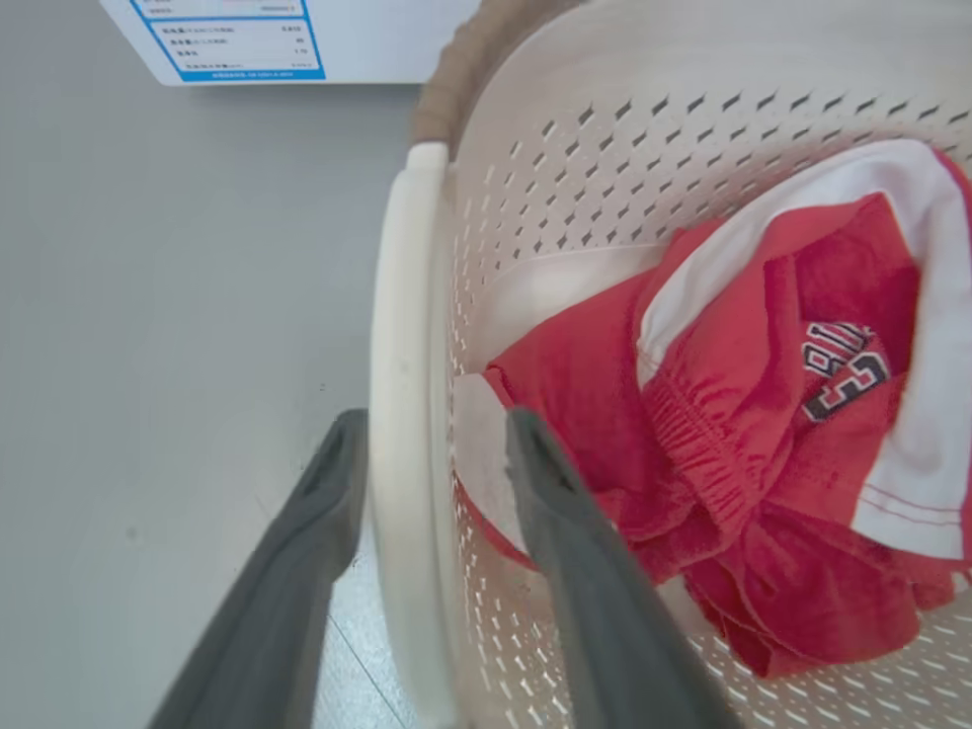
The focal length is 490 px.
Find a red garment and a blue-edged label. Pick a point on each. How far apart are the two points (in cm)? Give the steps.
Red garment: pixel (742, 424), depth: about 15.6 cm
Blue-edged label: pixel (236, 39), depth: about 20.7 cm
Gap in the image plane: about 24.2 cm
Depth gap = 20.7 - 15.6 = 5.1 cm
Total distance = sqrt(gap in the image plane^2 + depth gap^2) = sqrt(24.2^2 + 5.1^2) = 24.7 cm
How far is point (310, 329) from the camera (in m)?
0.234
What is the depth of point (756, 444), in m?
0.156
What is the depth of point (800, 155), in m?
0.176
